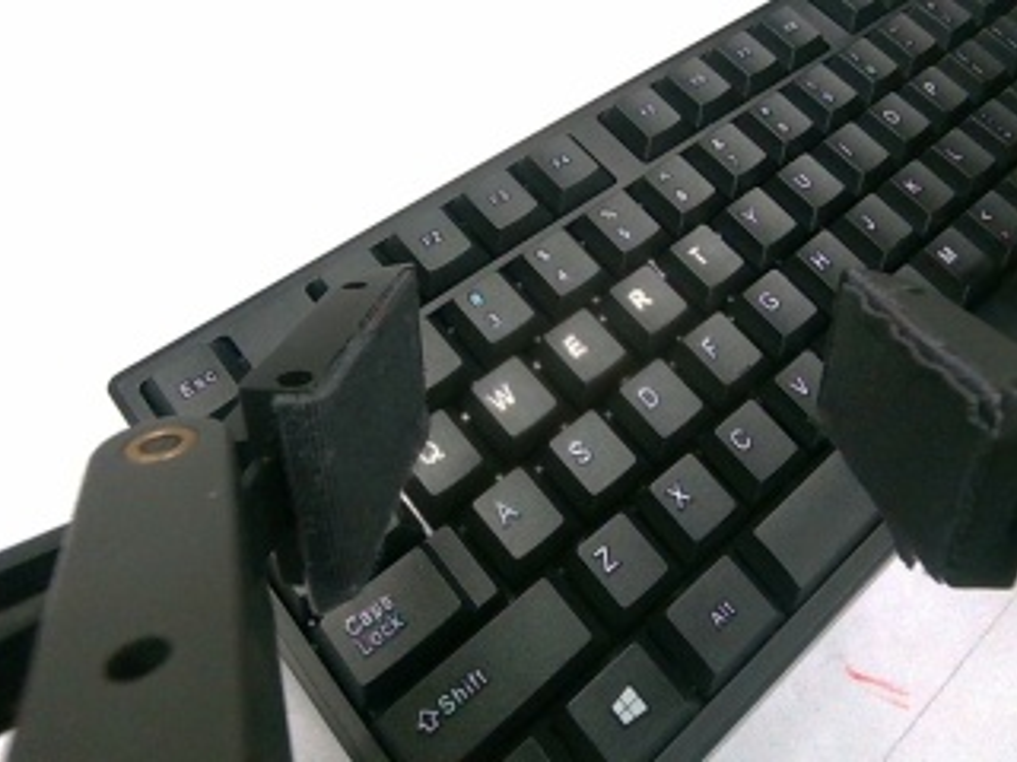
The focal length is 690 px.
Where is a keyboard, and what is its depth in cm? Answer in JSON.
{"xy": [637, 560], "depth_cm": 12.9}
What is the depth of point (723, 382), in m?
0.15
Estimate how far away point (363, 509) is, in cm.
8.5
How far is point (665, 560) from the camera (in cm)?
13.0
